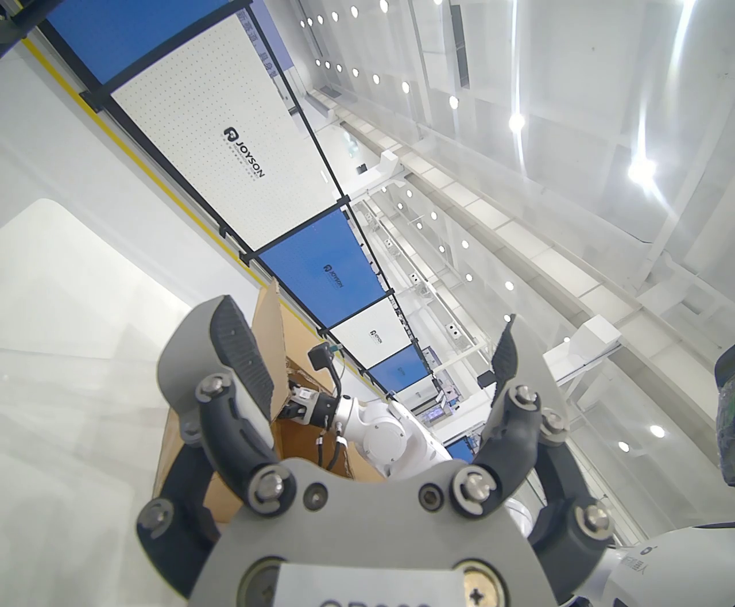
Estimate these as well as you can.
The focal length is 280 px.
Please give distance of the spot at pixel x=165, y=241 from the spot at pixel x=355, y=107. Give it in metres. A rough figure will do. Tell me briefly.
Somewhere around 12.6 m.

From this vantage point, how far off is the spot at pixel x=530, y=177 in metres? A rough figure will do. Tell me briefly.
Roughly 8.1 m.

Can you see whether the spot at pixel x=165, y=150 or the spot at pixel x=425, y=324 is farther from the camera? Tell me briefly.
Looks like the spot at pixel x=425, y=324.

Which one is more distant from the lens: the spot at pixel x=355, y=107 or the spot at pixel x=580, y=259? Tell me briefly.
the spot at pixel x=355, y=107

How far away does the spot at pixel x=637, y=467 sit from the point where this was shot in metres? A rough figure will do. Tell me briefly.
Around 7.3 m.

